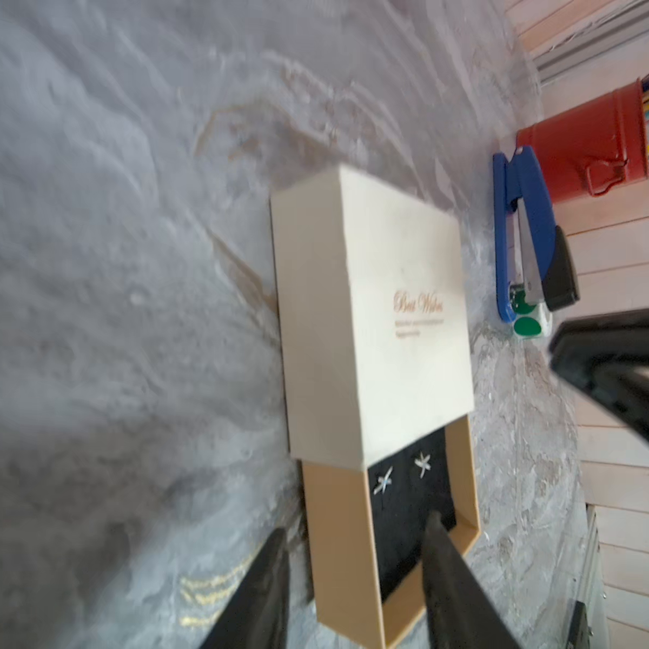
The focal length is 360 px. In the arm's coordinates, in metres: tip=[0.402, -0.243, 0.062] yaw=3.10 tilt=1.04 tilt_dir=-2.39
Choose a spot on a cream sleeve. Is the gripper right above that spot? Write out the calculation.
Cream sleeve: at (375, 315)
Where the gripper would land: (256, 509)
Gap right in the image ≈ 0.018 m
Gap up in the image ≈ 0.061 m
Image right, in the arm's axes = (cos(yaw), sin(yaw)) = (cos(3.10), sin(3.10)) = (-0.999, 0.042)
Image up, in the arm's axes = (-sin(yaw), cos(yaw)) = (-0.042, -0.999)
Move = gap right × image right + gap up × image up = 0.018 × (-0.999, 0.042) + 0.061 × (-0.042, -0.999) = (-0.021, -0.060) m
Goal = tip + move = (0.402, -0.243) + (-0.021, -0.060) = (0.381, -0.303) m
Length of the move = √((-0.021)² + (-0.060)²) = 0.064 m
Lined up (within 0.02 m)? 0.064 ≥ 0.02, so no
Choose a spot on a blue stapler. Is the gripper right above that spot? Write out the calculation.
Blue stapler: at (521, 236)
Where the gripper would land: (256, 509)
Gap right in the image ≈ 0.258 m
Gap up in the image ≈ 0.174 m
Image right, in the arm's axes = (cos(yaw), sin(yaw)) = (cos(3.10), sin(3.10)) = (-0.999, 0.042)
Image up, in the arm's axes = (-sin(yaw), cos(yaw)) = (-0.042, -0.999)
Move = gap right × image right + gap up × image up = 0.258 × (-0.999, 0.042) + 0.174 × (-0.042, -0.999) = (-0.265, -0.163) m
Goal = tip + move = (0.402, -0.243) + (-0.265, -0.163) = (0.137, -0.406) m
Length of the move = √((-0.265)² + (-0.163)²) = 0.311 m
Lined up (within 0.02 m)? 0.311 ≥ 0.02, so no
